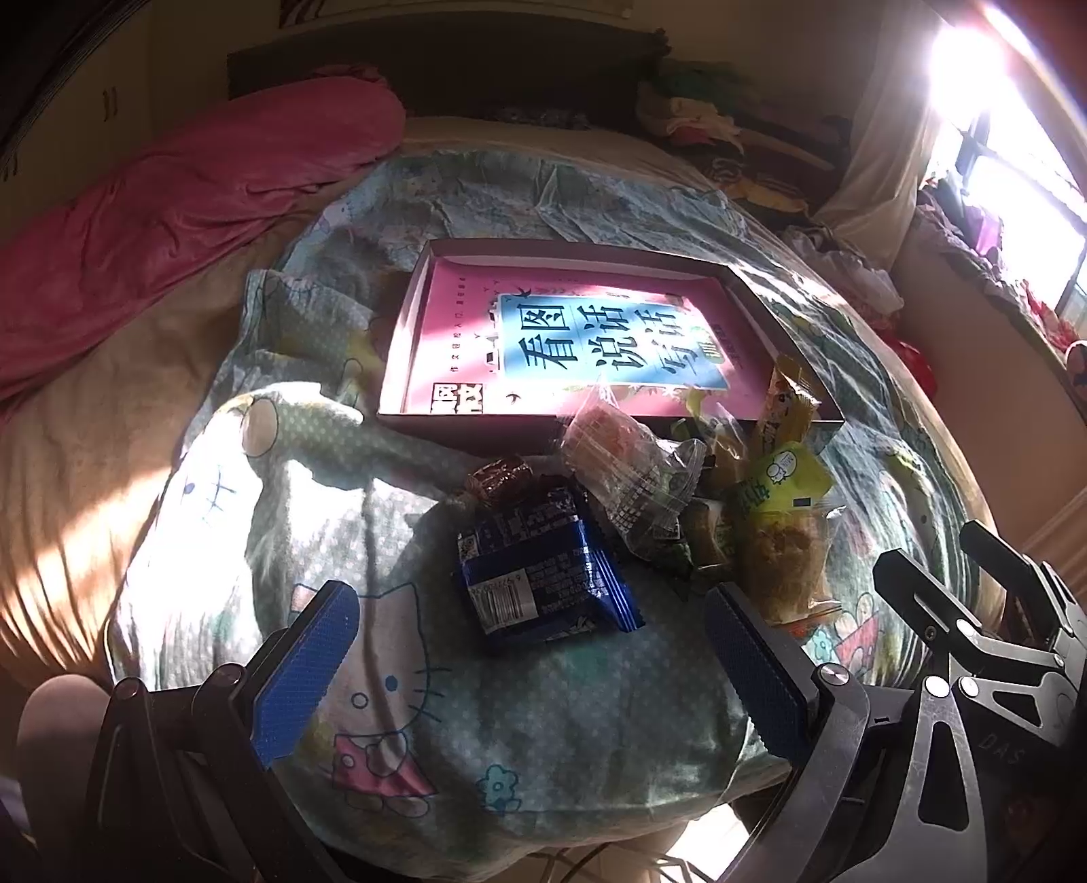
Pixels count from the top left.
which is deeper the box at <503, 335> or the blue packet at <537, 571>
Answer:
the box
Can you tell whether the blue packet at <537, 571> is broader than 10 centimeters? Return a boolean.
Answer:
false
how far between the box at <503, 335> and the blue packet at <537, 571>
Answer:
about 0.192 meters
